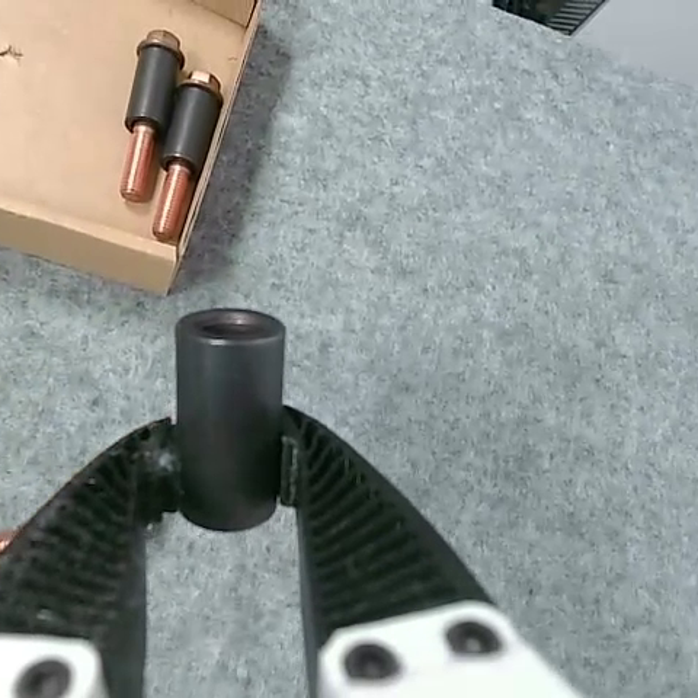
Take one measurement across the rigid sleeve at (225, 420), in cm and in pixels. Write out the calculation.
Physical size ≈ 1.9 cm
Opposite edges: (176, 420), (281, 420)
Apparent size = 281 − 176 = 105 px
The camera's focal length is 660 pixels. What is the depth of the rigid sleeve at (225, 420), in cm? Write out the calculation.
Depth = focal length × physical size / apparent size = 660 × 1.9 / 105 = 11.9 cm
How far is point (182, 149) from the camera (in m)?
0.27
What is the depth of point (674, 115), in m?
0.35
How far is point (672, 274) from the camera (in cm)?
32.5
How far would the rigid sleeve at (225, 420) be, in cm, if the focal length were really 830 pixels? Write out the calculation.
Depth = focal length × physical size / apparent size = 830 × 1.9 / 105 = 15.0 cm
